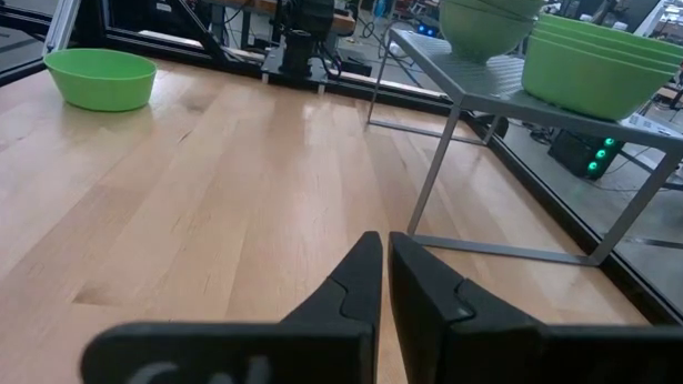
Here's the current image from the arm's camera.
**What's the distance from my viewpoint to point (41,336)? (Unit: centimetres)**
Approximately 21.8 cm.

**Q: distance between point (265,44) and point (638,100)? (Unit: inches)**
Approximately 26.3 in.

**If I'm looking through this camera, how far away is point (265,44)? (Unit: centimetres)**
About 76.9 cm.

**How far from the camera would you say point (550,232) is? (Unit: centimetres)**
Estimated at 47.7 cm.

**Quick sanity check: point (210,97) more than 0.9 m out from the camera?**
Nope.

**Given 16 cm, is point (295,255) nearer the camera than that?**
Nope.

